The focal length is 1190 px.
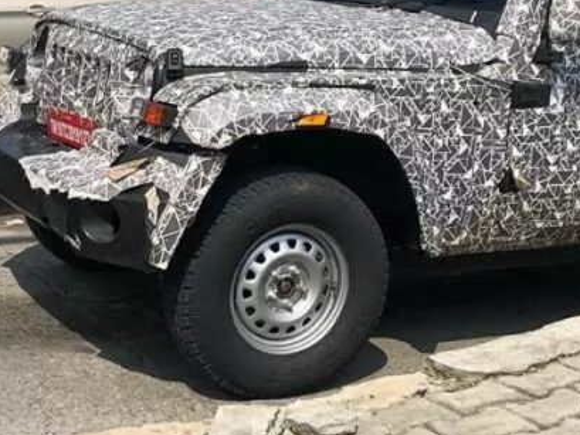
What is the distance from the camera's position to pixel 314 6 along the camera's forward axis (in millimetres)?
5425

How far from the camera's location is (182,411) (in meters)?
4.64

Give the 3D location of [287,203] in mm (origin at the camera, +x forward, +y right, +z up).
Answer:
(4450, -11, 54)

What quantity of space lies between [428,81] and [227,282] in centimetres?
115

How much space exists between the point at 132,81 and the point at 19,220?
3241mm

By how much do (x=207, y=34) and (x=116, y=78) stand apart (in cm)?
41

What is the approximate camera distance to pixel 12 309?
18.6 feet

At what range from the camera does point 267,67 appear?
4.42 metres

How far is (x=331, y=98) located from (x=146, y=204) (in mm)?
819

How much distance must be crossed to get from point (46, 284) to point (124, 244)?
201cm

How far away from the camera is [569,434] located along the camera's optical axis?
3783 millimetres

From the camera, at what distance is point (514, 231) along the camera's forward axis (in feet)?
17.1

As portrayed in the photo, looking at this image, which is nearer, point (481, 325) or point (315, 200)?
point (315, 200)

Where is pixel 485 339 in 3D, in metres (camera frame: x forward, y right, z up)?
(5.77, 0.94, -0.58)

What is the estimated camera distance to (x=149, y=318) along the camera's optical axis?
225 inches

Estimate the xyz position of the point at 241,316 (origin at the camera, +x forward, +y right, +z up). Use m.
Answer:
(4.58, -0.18, -0.38)

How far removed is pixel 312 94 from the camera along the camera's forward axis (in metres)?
4.45

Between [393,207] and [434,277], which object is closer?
[393,207]

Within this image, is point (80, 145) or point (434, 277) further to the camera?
point (434, 277)

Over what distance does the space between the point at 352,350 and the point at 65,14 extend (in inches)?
76.5

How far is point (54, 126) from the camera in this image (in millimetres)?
5116
